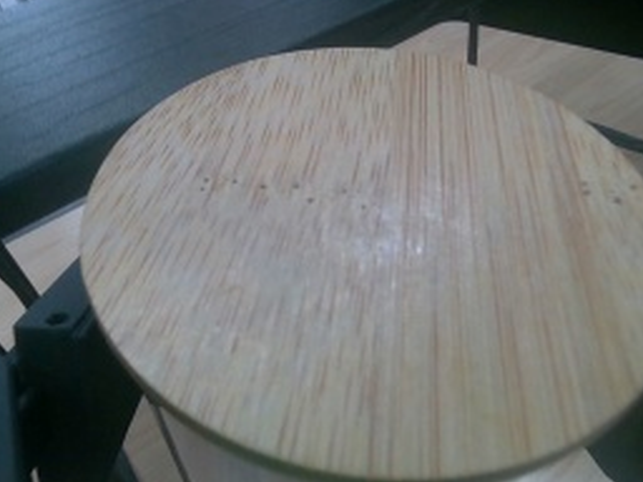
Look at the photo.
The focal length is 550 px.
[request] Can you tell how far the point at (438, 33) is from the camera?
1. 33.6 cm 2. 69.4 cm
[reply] 2. 69.4 cm
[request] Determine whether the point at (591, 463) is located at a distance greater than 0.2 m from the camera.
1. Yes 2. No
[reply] 1. Yes
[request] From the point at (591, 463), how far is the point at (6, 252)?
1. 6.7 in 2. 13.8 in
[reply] 2. 13.8 in
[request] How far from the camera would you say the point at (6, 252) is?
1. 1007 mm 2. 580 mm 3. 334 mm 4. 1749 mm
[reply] 3. 334 mm
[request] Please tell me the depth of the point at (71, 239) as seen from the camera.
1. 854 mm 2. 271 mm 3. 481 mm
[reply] 3. 481 mm
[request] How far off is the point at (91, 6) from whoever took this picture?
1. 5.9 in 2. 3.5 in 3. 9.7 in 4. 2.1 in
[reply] 3. 9.7 in
